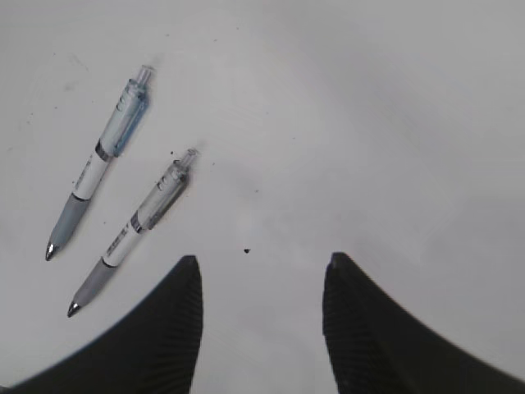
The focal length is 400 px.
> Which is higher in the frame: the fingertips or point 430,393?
The fingertips are higher in the frame.
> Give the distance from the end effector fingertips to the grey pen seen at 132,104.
Close to 16.8 cm.
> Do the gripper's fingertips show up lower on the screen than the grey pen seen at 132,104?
Yes.
